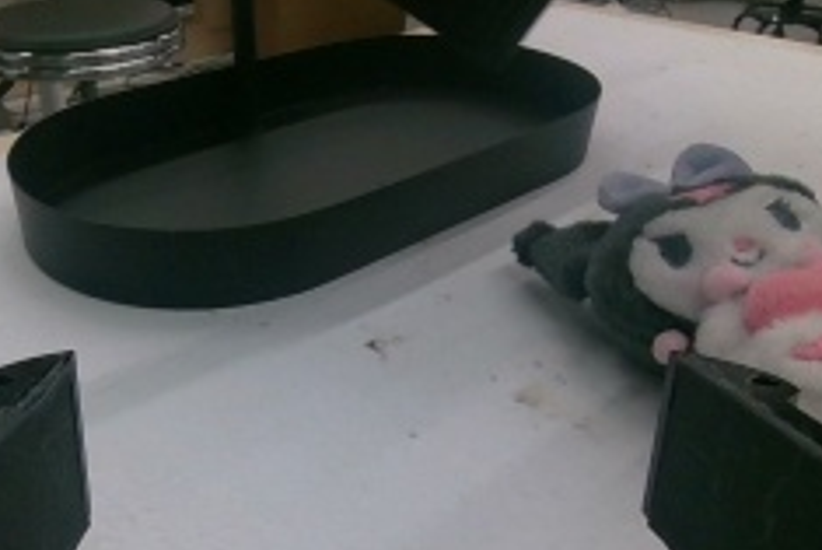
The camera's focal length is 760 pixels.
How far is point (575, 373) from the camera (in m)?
0.24
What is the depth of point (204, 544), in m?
0.18
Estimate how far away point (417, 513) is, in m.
0.19
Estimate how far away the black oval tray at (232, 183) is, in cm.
32.5
